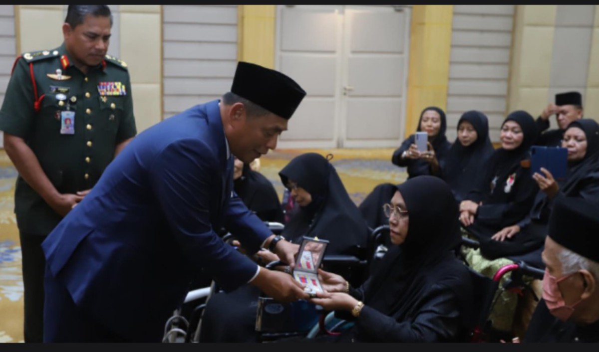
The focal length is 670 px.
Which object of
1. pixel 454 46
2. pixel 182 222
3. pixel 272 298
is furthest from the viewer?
pixel 454 46

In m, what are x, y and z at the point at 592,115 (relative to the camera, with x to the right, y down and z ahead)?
(4.78, -0.99, 10.85)

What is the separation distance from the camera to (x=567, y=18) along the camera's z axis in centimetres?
1049

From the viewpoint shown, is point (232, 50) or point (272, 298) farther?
point (232, 50)

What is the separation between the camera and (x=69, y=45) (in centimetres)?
295

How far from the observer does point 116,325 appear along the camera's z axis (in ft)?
7.19

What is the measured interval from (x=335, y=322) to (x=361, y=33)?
800 cm

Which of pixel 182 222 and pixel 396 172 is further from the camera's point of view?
pixel 396 172

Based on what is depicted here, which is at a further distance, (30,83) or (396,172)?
(396,172)

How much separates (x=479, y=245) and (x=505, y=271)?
838mm

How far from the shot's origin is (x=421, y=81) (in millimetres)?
10445

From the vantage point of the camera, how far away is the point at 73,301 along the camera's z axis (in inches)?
87.0

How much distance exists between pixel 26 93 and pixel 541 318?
2.28 meters

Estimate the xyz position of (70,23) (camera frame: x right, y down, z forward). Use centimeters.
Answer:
(-99, -66, 287)

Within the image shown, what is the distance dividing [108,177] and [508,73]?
983cm

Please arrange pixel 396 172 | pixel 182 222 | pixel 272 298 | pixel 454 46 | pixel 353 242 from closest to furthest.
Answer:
pixel 182 222 → pixel 272 298 → pixel 353 242 → pixel 396 172 → pixel 454 46

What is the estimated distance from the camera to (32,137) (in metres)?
2.98

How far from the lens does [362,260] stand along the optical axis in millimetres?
3518

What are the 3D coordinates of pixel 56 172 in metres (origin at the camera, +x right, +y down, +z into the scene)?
(-1.09, -0.01, 2.99)

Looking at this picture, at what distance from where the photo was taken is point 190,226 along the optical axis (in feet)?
6.56

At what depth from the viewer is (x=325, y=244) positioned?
8.60ft

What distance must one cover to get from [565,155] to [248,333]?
2299 millimetres

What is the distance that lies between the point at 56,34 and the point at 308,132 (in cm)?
394
